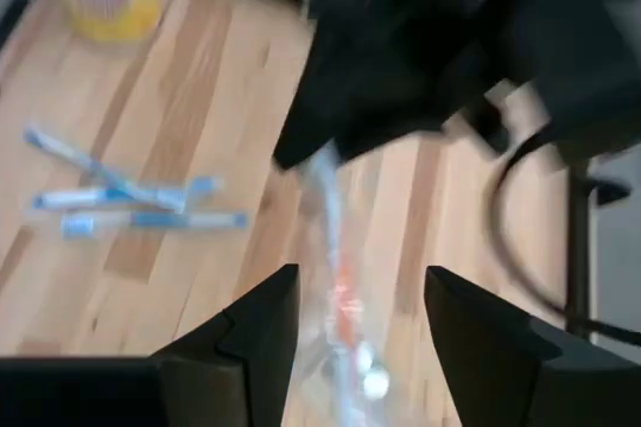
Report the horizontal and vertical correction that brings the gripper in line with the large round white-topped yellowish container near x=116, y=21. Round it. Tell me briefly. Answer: The offset is 0.24 metres left and 0.11 metres up.
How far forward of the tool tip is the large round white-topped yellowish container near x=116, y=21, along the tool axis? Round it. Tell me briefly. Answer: The large round white-topped yellowish container near x=116, y=21: 0.37 metres.
